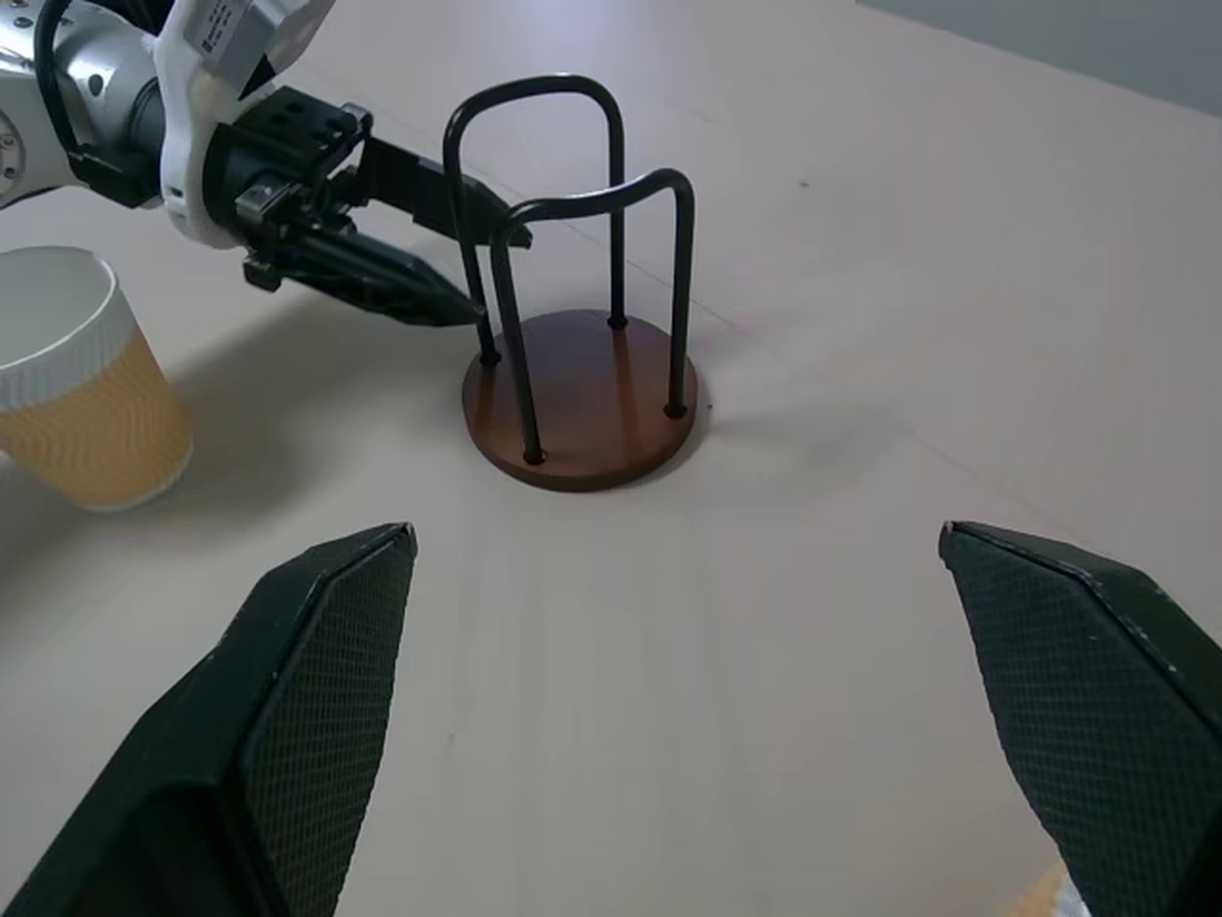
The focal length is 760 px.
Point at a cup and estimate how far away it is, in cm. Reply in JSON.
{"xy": [96, 421], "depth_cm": 27.8}
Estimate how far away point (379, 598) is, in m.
0.088
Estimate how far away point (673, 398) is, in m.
0.321
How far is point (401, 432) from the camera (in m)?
0.329
